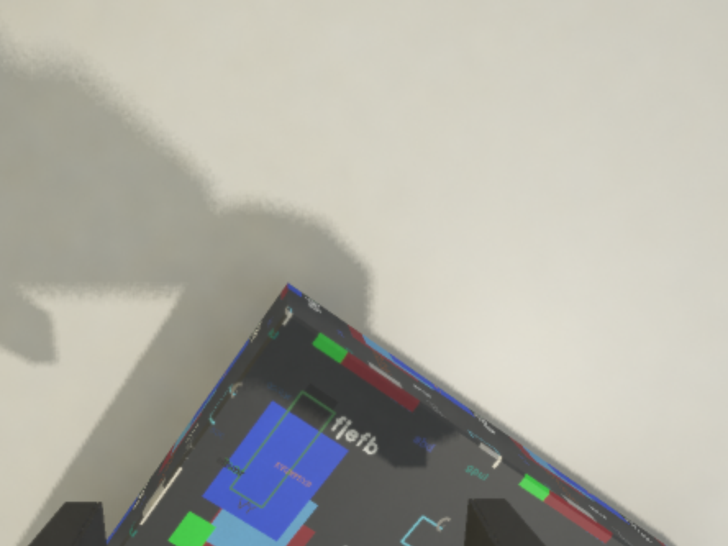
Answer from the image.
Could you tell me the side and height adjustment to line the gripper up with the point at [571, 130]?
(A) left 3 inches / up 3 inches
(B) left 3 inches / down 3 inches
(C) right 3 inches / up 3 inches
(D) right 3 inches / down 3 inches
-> C
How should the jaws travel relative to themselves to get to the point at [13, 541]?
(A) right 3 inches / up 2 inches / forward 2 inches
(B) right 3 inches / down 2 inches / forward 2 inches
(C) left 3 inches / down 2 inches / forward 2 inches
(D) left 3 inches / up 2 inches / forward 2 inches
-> C
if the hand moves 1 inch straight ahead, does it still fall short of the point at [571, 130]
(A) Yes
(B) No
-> A
